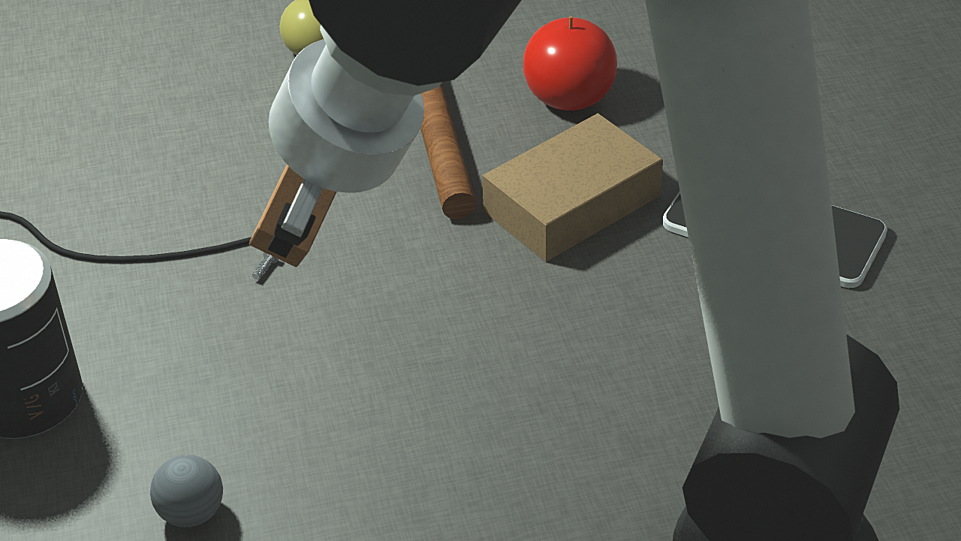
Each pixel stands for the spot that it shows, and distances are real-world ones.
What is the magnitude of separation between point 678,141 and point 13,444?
1.708 ft

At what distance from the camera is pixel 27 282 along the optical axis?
39.88 inches

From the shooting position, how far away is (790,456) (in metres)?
0.83

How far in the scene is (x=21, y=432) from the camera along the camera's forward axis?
1.06 metres

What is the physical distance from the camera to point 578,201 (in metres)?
1.17

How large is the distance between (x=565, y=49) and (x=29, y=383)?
1.523ft

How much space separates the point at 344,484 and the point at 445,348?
0.422 ft

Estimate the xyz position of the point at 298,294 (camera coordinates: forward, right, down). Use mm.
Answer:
(1157, -124, 17)

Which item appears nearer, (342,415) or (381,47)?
(381,47)

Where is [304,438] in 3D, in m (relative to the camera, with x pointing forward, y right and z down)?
(1.063, -0.111, 0.105)

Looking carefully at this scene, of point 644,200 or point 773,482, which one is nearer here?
point 773,482

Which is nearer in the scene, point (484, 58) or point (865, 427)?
point (865, 427)

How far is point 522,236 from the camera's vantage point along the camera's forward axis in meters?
1.18

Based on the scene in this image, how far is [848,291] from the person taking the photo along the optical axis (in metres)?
1.15

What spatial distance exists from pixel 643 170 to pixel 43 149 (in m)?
0.45

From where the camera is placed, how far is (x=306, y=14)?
4.327 feet

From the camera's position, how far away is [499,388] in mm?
1090
